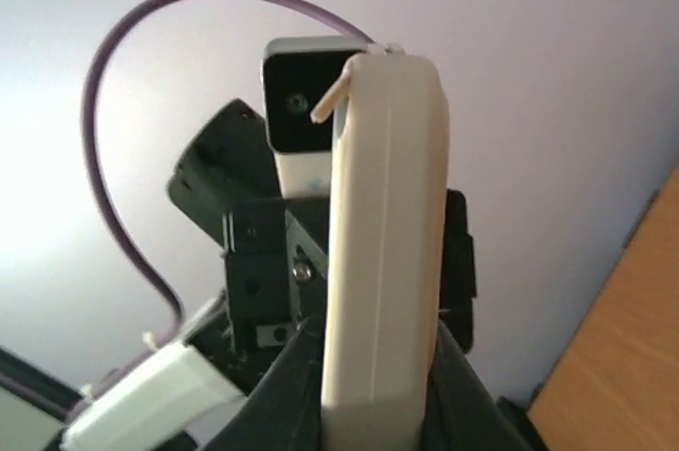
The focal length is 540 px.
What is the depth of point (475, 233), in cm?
71.2
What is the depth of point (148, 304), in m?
0.71
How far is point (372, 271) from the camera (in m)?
0.06
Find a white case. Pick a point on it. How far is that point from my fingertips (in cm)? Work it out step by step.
Where the fingertips would meet: at (375, 338), depth ≈ 9.6 cm
White case: at (390, 116), depth ≈ 6.5 cm
Ahead = object depth - fingertip depth = 6.5 - 9.6 = -3.1 cm
Right of the fingertips ≈ 0.1 cm
Down from the fingertips ≈ -3.7 cm
Straight-line distance = sqrt(ahead^2 + right^2 + down^2) = sqrt((-3.1)^2 + 0.1^2 + (-3.7)^2) = 4.8 cm
